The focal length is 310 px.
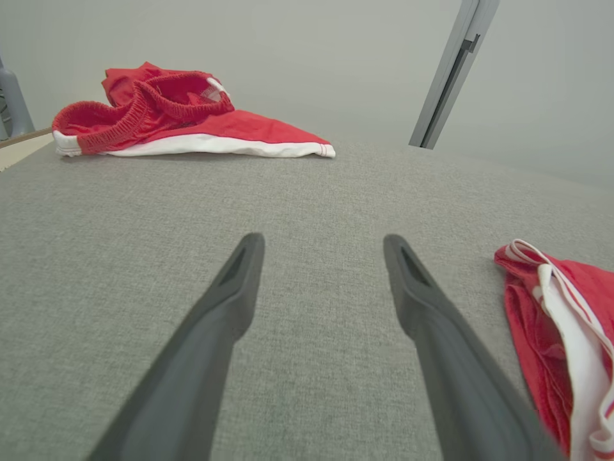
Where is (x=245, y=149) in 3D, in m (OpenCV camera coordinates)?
(-0.061, -0.082, 0.320)

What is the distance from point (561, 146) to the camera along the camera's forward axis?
672 mm

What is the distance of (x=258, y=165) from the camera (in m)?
0.322

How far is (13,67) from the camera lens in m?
0.759

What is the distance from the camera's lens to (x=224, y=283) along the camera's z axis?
85 mm

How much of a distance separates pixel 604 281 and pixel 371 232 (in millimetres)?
180

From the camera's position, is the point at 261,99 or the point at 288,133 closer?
the point at 288,133

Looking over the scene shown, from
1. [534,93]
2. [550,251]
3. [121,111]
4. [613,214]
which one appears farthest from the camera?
[534,93]

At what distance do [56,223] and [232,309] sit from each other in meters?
0.227

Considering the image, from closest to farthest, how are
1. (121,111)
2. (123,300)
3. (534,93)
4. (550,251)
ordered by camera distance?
(123,300)
(550,251)
(121,111)
(534,93)

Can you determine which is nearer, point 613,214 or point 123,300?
point 123,300

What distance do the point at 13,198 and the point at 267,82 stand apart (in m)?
0.550

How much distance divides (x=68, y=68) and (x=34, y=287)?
2.591 feet

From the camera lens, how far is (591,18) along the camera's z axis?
51.5cm

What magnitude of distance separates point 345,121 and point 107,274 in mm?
626

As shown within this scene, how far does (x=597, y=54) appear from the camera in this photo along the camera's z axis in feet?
1.796

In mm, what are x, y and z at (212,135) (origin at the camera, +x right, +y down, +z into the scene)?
(-93, -94, 313)

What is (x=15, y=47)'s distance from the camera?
28.59 inches

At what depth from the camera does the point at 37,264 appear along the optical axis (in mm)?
209

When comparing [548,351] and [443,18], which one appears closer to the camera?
[548,351]

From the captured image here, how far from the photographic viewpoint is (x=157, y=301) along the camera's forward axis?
0.644ft

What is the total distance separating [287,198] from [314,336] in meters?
0.134

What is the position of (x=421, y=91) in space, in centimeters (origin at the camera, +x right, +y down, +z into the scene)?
(25.1, -30.5, 65.6)
